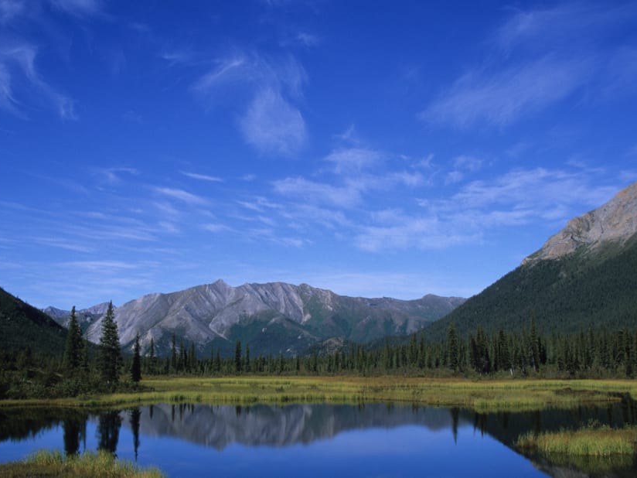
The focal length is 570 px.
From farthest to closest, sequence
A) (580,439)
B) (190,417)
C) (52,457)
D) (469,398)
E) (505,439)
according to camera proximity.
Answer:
(469,398), (190,417), (505,439), (580,439), (52,457)

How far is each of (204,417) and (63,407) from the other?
64.1 ft

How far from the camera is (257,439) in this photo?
2113 inches

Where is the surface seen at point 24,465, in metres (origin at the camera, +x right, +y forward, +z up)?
(-17.34, 32.48, -13.34)

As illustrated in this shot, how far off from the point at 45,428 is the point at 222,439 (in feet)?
55.7

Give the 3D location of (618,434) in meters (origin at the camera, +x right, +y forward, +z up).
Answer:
(23.18, 46.18, -15.19)

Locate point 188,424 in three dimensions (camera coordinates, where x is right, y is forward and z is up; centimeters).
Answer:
(-1443, 6217, -2048)

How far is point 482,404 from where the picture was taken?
247 ft

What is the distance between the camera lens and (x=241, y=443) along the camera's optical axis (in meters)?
51.2

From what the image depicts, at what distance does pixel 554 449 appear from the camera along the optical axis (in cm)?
4359

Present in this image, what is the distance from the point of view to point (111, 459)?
3496 centimetres

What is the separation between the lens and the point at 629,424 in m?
54.5

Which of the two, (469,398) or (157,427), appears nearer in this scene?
(157,427)

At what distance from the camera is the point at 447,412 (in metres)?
69.9

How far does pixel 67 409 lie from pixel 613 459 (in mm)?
59115

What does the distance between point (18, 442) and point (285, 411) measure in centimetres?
3596

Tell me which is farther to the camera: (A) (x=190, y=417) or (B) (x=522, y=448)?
(A) (x=190, y=417)

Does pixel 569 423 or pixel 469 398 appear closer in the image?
pixel 569 423

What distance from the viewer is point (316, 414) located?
70.5m

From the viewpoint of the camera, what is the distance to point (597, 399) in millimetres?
80193

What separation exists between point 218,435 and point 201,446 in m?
6.23

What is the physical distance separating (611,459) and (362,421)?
92.9ft

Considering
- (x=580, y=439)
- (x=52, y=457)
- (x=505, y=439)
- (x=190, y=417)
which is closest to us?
(x=52, y=457)
